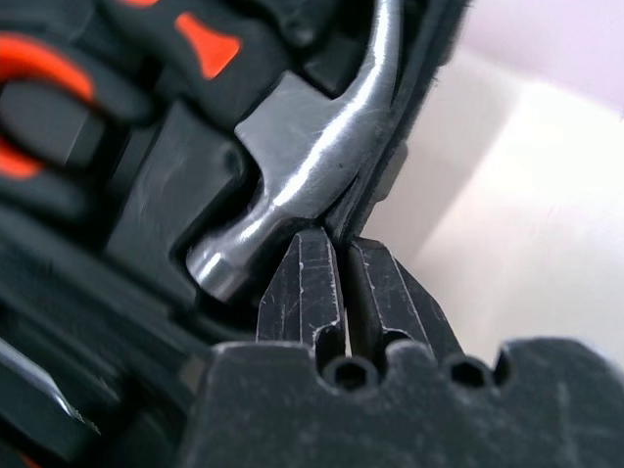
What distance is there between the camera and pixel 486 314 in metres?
0.127

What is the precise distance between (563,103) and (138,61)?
6.30 inches

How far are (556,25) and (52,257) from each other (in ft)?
0.717

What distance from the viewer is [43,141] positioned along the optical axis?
11.4 centimetres

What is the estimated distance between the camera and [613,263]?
0.428 ft

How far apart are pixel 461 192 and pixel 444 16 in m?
0.064

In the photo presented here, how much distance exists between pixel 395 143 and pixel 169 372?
91 mm

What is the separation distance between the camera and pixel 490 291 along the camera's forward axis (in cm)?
13.0

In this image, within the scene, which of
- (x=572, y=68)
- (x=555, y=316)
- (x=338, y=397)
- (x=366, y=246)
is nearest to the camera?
(x=338, y=397)

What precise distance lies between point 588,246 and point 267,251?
0.111 metres

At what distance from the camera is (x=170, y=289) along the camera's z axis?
11.1 centimetres

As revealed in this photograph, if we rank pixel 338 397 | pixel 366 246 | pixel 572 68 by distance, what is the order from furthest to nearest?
pixel 572 68, pixel 366 246, pixel 338 397

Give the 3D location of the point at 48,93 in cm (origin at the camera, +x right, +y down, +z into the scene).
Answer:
(-8.0, -4.3, 11.4)

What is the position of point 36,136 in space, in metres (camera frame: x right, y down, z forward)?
(-0.084, -0.030, 0.115)

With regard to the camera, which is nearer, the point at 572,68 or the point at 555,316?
the point at 555,316

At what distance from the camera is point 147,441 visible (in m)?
0.131

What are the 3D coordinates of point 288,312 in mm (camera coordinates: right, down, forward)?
(-4, 14, 71)

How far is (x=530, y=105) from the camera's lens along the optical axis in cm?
15.6

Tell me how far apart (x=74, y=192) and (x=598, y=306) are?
16.9 cm

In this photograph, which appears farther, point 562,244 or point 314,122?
point 562,244

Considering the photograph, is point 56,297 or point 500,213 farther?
point 500,213

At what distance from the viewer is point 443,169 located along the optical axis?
5.79 inches

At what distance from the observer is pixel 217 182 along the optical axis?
4.22 inches
